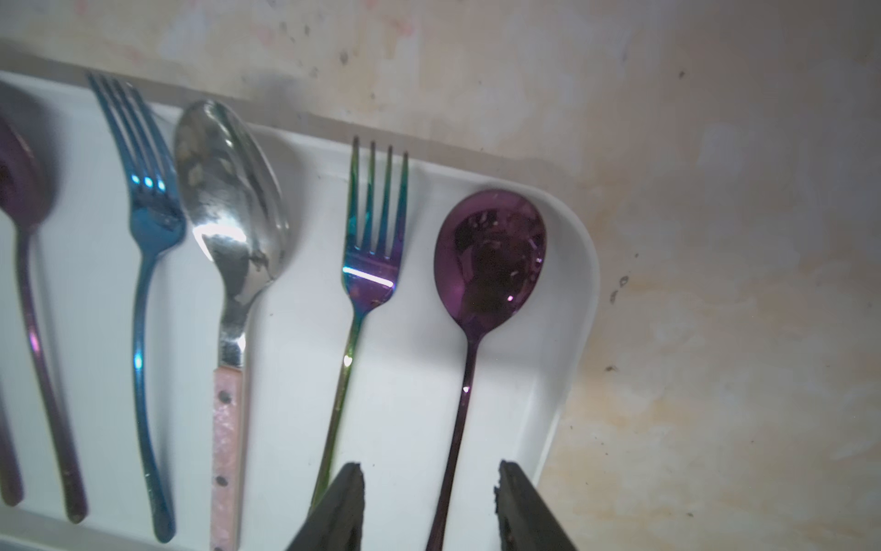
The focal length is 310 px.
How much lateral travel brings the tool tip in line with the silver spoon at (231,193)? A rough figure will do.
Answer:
left by 7 centimeters
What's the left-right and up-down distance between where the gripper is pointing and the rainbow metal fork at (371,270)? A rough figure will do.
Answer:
left by 3 centimeters, up by 4 centimeters
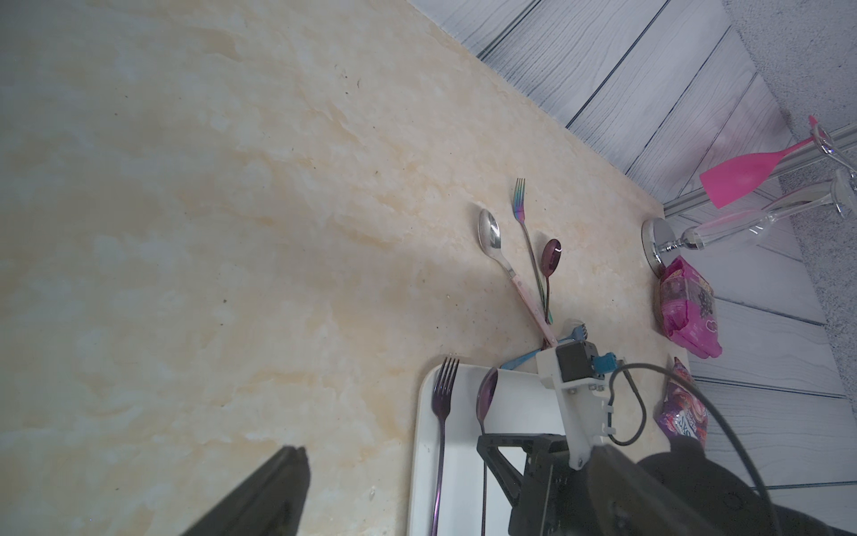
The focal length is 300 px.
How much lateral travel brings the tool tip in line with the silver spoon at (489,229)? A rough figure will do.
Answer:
right by 8 centimeters
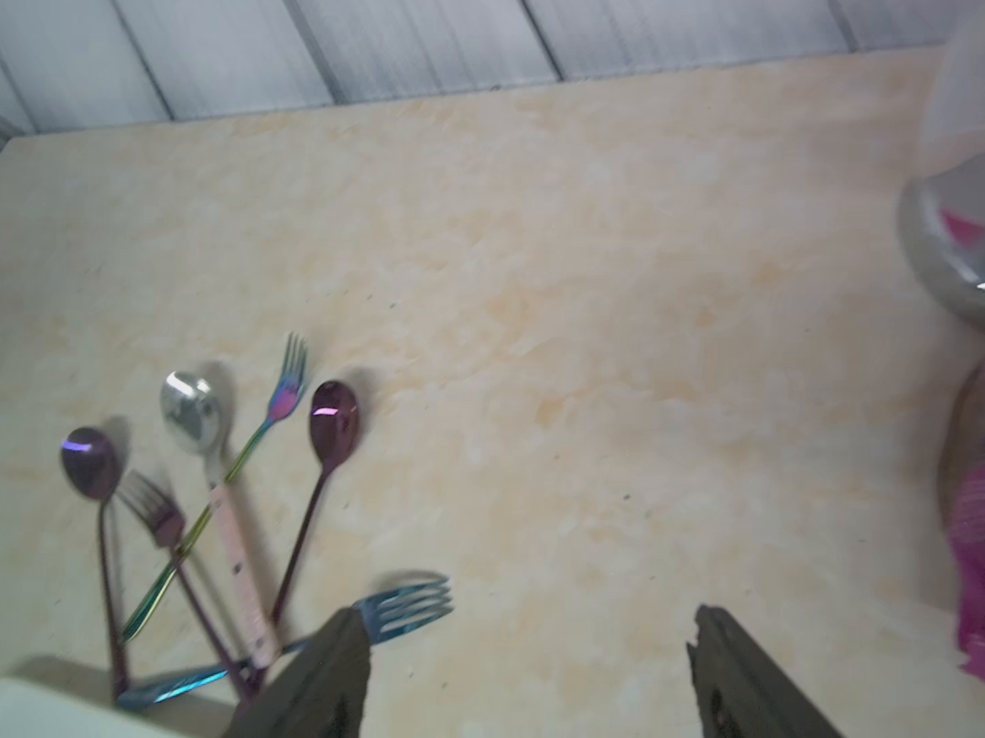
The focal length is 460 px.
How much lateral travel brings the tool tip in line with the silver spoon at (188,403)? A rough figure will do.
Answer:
left by 25 centimeters
